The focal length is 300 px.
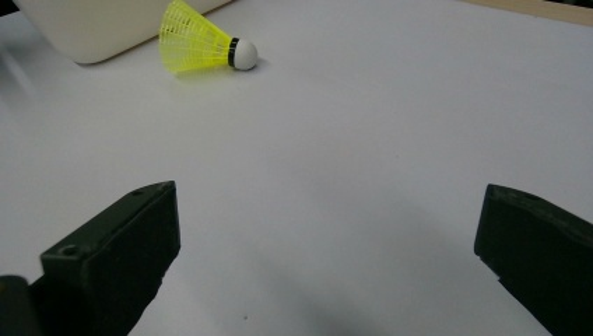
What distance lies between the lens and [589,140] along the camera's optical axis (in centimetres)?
18.7

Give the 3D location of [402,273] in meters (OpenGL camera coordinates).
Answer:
(0.053, -0.052, -0.150)

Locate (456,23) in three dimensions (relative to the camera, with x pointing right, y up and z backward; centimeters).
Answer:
(16.2, 14.6, -30.2)

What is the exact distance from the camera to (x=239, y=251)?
16.9 cm

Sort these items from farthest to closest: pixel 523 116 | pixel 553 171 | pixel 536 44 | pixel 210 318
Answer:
pixel 536 44 > pixel 523 116 > pixel 553 171 > pixel 210 318

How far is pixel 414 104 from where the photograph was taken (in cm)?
22.8

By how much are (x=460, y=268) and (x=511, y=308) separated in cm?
2.5

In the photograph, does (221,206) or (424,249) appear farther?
(221,206)

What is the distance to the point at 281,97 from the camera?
0.255 meters

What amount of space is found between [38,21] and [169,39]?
0.452 ft

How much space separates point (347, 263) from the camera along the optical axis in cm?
15.6

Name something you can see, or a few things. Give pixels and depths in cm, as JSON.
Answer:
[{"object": "shuttlecock", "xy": [203, 45], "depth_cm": 27.3}]

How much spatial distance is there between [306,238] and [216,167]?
8.5cm

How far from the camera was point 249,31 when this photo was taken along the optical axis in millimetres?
343

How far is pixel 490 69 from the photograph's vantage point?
0.805 feet

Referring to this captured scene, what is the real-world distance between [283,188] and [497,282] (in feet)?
0.400

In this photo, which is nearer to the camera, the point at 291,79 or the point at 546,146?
the point at 546,146

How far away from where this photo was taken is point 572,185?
6.64 inches
